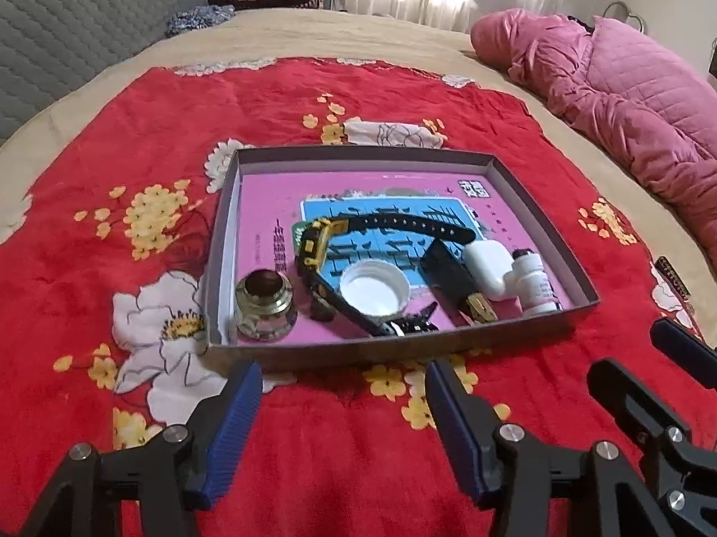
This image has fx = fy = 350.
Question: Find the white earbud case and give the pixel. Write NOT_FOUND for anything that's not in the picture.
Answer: (488, 269)

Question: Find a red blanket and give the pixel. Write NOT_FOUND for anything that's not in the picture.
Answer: (350, 445)

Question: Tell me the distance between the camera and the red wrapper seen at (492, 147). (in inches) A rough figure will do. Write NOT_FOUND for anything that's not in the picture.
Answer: NOT_FOUND

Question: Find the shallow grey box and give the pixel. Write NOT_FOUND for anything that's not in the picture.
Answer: (526, 213)

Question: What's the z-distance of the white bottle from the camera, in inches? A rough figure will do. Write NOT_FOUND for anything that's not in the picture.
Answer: 9

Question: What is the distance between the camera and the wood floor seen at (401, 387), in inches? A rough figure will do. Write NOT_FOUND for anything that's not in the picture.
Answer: NOT_FOUND

